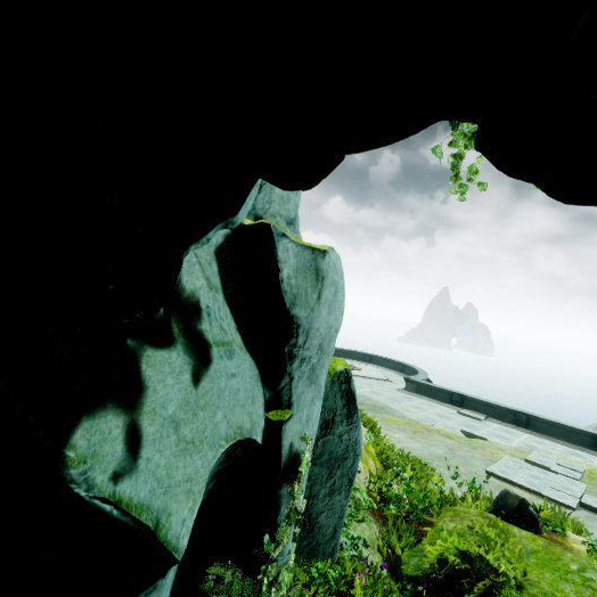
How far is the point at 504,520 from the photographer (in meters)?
6.88

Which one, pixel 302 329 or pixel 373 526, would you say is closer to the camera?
pixel 302 329

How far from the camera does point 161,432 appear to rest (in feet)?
7.92

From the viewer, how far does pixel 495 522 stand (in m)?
5.84

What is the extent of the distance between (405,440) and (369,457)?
588 cm

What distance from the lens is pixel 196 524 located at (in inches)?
131

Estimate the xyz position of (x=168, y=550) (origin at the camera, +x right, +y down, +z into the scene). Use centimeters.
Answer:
(-77, 149, 227)

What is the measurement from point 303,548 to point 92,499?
13.3 feet

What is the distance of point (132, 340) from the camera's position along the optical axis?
7.77 ft

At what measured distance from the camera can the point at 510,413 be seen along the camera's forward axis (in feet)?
67.7

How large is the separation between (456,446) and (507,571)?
384 inches

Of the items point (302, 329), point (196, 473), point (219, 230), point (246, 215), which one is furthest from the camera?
point (246, 215)

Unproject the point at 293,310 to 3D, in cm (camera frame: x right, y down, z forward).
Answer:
(-5, 11, 372)

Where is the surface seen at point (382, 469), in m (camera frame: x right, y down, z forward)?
(1.97, 3.98, 8.59)

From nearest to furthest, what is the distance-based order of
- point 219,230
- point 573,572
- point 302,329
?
point 219,230, point 302,329, point 573,572

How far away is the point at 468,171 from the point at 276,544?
4.55m

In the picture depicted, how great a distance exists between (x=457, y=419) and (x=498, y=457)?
669 cm

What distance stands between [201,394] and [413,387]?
24.5 meters

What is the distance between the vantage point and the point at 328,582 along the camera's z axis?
480 centimetres

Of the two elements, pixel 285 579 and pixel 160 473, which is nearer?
pixel 160 473

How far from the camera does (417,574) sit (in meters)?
5.56

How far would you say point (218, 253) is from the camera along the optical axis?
339 centimetres
